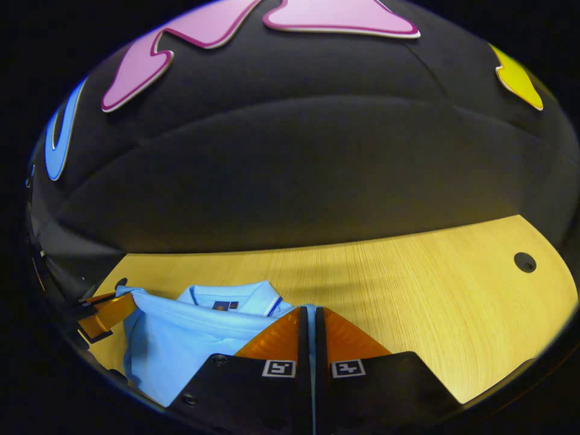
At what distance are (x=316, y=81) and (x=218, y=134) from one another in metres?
0.106

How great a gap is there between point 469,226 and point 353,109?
30.0cm

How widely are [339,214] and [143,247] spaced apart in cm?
43.2

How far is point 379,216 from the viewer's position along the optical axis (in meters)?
0.237

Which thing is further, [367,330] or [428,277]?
[428,277]

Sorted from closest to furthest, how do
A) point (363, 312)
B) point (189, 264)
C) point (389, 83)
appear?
point (389, 83)
point (363, 312)
point (189, 264)

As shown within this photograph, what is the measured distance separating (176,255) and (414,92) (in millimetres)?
492

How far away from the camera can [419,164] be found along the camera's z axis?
0.564ft

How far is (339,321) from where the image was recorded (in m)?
0.105

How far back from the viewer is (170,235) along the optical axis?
0.302 metres

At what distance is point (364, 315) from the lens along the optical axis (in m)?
0.180

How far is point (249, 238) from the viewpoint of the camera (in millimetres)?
293

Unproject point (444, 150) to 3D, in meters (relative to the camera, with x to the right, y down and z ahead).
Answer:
(0.167, -0.087, 0.152)

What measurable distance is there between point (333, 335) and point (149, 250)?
1.479ft

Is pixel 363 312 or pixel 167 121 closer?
pixel 167 121

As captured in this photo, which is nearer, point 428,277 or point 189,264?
point 428,277

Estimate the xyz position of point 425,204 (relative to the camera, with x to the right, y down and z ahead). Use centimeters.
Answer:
(17.7, -2.1, 21.2)

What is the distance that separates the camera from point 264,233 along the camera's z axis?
0.279 meters

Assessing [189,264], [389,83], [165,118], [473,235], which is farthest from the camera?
[189,264]

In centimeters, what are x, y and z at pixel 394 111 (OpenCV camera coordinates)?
(9.3, -11.4, 13.6)

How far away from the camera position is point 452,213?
0.218 metres

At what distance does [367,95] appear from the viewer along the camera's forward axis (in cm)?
13.0

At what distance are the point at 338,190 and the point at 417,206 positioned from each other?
115mm
